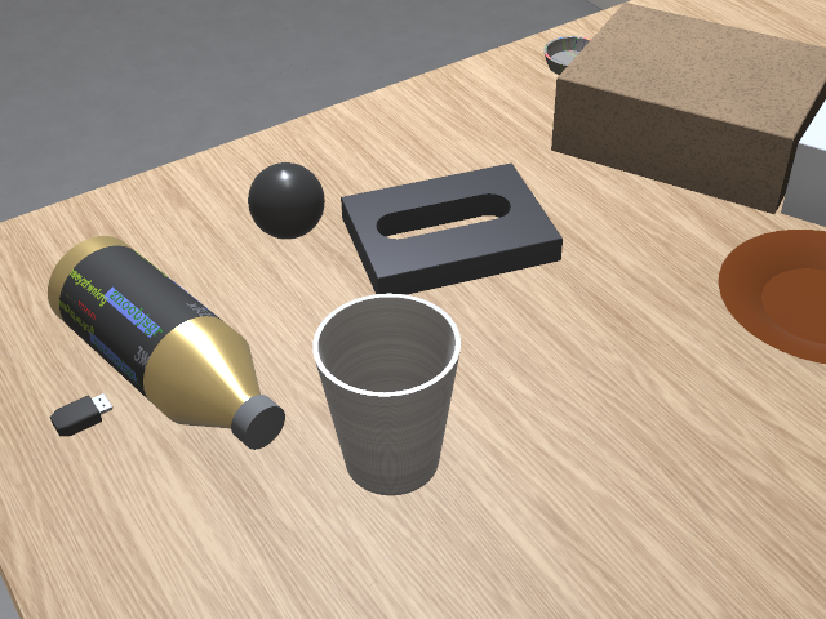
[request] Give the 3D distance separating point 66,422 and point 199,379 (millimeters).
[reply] 100mm
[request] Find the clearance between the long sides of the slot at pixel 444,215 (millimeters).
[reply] 32mm
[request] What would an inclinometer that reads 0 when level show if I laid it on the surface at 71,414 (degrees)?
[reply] 1°
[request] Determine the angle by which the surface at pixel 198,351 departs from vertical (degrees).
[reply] 60°
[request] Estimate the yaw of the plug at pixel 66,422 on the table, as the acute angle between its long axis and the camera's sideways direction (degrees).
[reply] 35°
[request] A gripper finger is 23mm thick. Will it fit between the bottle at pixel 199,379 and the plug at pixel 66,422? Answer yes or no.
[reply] No
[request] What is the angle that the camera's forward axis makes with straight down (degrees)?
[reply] 48°
